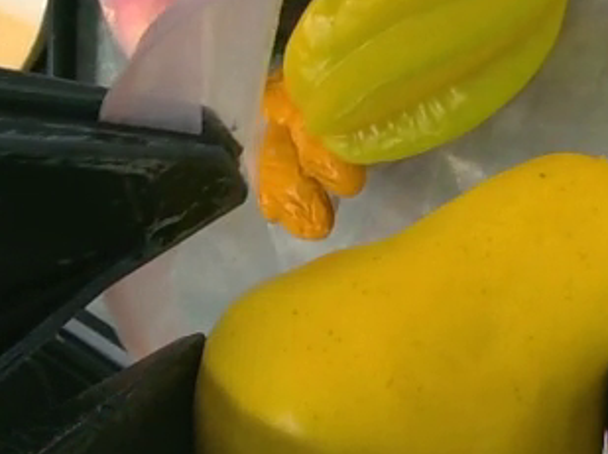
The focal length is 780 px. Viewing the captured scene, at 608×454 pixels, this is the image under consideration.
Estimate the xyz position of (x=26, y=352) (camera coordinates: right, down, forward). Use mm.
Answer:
(-44, 20, 132)

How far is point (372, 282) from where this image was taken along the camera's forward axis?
12.0 cm

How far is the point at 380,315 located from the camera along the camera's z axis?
115 millimetres

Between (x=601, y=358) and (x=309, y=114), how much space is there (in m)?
0.156

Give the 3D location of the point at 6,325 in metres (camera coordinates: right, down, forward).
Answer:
(-0.046, 0.016, 0.131)

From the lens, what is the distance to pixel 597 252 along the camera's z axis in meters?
0.122

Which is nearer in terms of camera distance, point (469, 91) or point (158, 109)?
point (158, 109)

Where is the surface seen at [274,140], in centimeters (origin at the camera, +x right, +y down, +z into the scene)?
(-1.0, -3.3, 30.9)

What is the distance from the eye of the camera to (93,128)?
0.399 ft

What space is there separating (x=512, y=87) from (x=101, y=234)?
0.156 metres

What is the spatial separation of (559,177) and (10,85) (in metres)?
0.087

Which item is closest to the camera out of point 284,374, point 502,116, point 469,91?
point 284,374

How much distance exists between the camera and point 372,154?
0.260m

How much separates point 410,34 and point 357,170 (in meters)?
0.073

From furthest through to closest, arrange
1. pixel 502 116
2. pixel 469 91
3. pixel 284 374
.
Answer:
pixel 502 116
pixel 469 91
pixel 284 374

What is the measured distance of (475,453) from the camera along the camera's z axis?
108 millimetres

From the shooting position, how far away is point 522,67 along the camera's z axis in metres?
0.239

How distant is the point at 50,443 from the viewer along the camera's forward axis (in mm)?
97

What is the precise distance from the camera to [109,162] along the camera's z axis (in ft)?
0.399

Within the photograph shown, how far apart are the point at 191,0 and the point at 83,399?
0.191 ft

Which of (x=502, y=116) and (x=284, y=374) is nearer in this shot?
(x=284, y=374)

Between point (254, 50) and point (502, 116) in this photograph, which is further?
point (502, 116)

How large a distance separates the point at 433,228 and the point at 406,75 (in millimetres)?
116
